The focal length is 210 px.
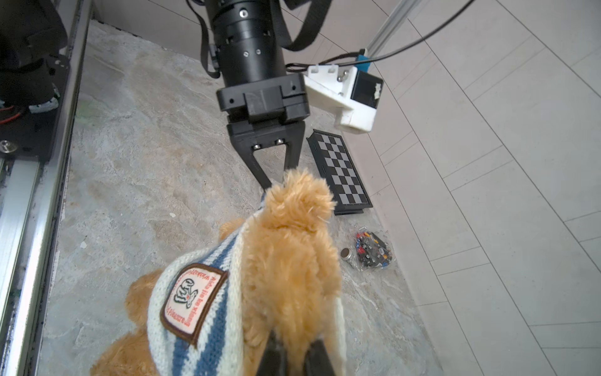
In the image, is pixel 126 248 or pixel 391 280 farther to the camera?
pixel 391 280

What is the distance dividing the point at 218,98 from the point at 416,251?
0.652m

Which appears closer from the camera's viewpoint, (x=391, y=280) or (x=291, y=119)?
(x=291, y=119)

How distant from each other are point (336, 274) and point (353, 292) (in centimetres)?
43.7

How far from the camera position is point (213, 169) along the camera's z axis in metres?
0.429

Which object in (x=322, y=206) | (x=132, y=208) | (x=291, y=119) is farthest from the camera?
(x=132, y=208)

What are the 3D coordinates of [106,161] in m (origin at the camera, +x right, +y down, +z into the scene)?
(-0.288, -0.061, 0.334)

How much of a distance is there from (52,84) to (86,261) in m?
0.261

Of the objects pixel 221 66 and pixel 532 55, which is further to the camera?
pixel 532 55

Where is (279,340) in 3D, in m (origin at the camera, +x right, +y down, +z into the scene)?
(-0.003, 0.045, 0.074)

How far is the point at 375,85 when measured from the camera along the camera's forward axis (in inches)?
7.60

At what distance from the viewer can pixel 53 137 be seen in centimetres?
30.4

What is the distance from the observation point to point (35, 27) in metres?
0.238

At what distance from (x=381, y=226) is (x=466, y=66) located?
1.435 feet

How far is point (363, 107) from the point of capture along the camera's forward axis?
19.5 centimetres

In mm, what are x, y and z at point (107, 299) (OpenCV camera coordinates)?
(-229, 114, 266)

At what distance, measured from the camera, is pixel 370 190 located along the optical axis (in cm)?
73.4

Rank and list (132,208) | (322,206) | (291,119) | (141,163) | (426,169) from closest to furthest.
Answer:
(322,206) < (291,119) < (132,208) < (141,163) < (426,169)

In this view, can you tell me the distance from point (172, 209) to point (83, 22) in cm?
41.5

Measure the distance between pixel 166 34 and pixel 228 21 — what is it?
54.7cm

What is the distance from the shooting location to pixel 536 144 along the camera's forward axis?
0.432 meters

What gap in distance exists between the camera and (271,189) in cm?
11.1

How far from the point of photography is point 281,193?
0.356ft
